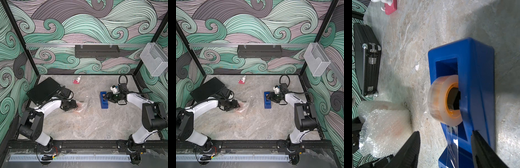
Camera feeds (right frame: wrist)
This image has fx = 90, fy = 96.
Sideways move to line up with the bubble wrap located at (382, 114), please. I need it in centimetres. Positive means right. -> -13.7
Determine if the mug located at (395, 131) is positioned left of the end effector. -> yes
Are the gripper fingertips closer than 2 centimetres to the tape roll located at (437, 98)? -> no
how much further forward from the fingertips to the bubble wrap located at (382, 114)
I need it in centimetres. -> 9.5
